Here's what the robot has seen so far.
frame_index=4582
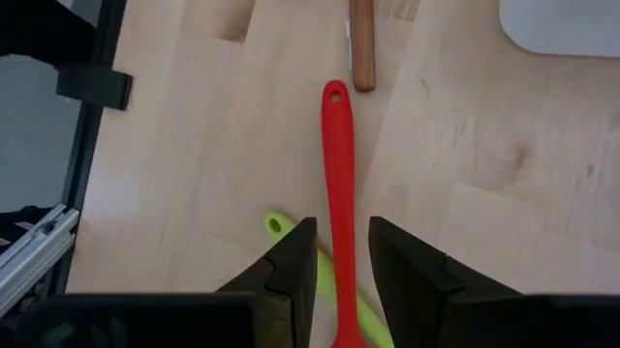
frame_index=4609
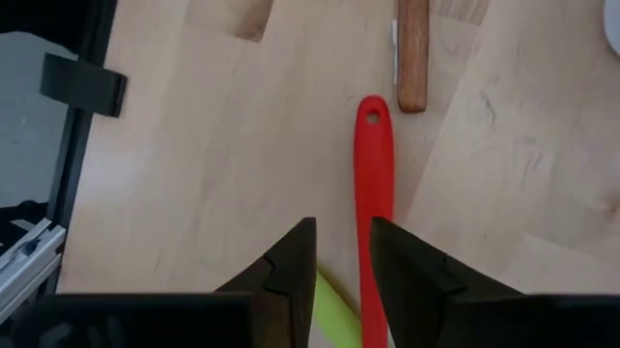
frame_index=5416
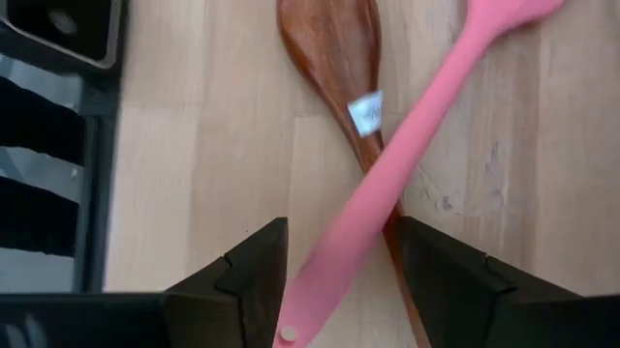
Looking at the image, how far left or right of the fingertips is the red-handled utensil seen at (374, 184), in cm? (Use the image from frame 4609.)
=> right: 1.7
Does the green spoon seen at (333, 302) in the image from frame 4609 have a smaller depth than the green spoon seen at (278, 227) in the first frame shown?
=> yes
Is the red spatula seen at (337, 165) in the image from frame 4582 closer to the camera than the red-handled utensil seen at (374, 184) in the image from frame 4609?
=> no
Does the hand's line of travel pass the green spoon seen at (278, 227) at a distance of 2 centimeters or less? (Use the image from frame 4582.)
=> no
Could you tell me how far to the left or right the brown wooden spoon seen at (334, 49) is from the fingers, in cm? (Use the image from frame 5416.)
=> left: 0.2
